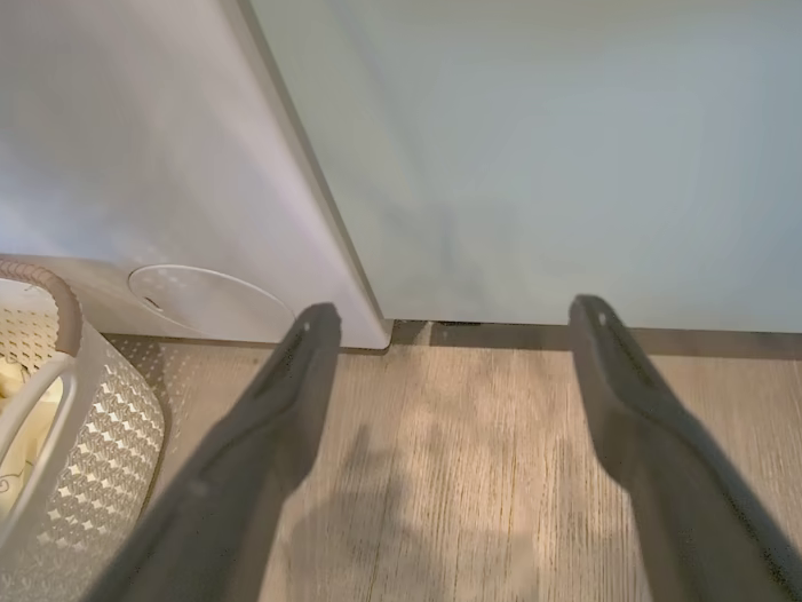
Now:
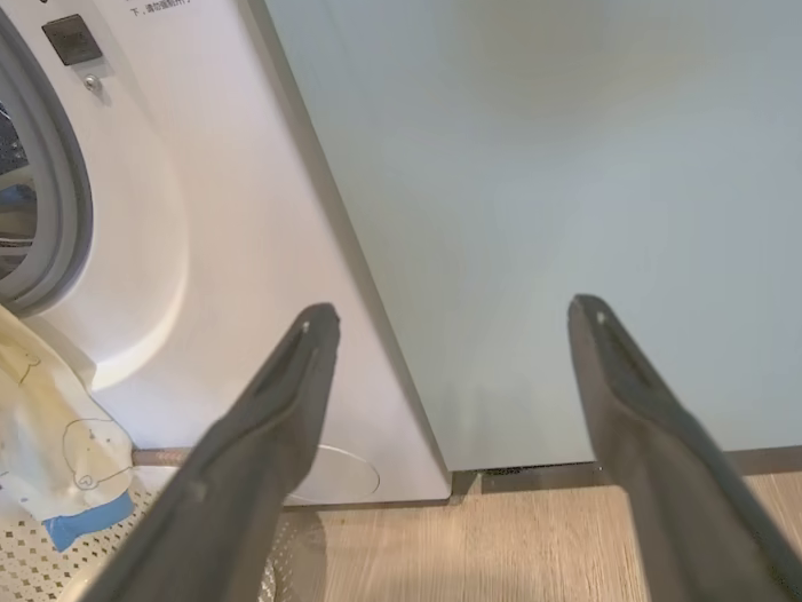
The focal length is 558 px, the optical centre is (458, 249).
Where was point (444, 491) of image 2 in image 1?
[381, 341]
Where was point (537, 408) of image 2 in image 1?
[513, 251]
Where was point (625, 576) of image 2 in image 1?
[593, 461]
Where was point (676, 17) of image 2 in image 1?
out of view
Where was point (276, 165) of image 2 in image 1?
out of view
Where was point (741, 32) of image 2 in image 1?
out of view
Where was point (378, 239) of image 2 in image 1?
out of view
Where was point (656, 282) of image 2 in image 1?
[768, 53]
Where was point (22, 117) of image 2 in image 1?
out of view
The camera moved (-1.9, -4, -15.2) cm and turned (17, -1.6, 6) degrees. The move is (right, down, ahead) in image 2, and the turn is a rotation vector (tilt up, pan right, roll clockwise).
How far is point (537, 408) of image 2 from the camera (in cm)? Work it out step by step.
Match in image 1: (513, 251)
Lens distortion: small
Corrected for the turn = (513, 251) rotated by (-17, 1.6, -6) degrees = (541, 415)
Parallax in y = 415 - 408 = 7 px, too small to triangulate
Depth by eye ≈ 42.6 cm
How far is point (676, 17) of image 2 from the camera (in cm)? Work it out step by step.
Match in image 1: out of view, so can't triangulate
Depth by eye ≈ 24.0 cm
